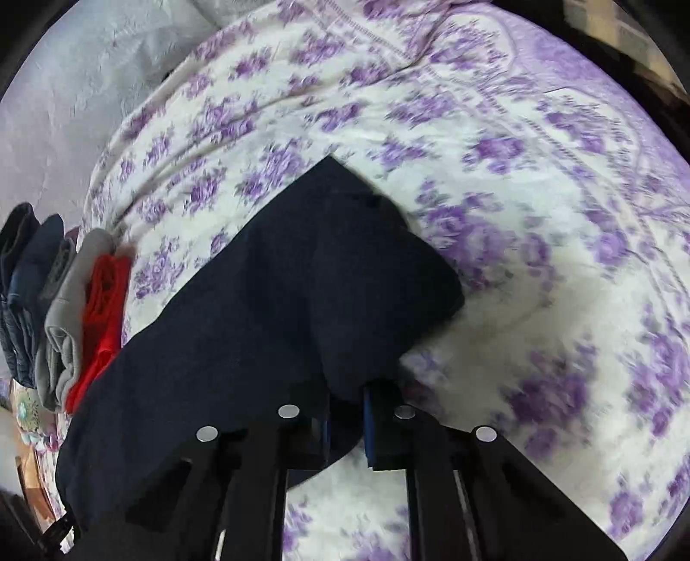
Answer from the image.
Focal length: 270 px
Q1. Checking: how far is the spot at pixel (312, 108) from my camera right now?
A1. 221 mm

Q2. I'm wondering how far the spot at pixel (360, 338) is from the spot at pixel (183, 119).
A2. 349 mm

Q3. Could you estimate how much farther the spot at pixel (414, 90) is from the camera than the spot at pixel (502, 215)?
A3. 85 mm

Q4. Where along the depth axis is the spot at pixel (183, 119), counting from the camera?
A4. 239 mm

Q5. Along the viewing direction, how far away is the spot at pixel (360, 338)?
A5. 104 mm

Q6. What's the range from the camera to the spot at pixel (120, 230)?
A6. 272 mm

Q7. Let me know the depth of the spot at pixel (370, 330).
A7. 105 mm

Q8. how far is it the spot at pixel (312, 108) to the spot at pixel (502, 215)
A8. 212 mm

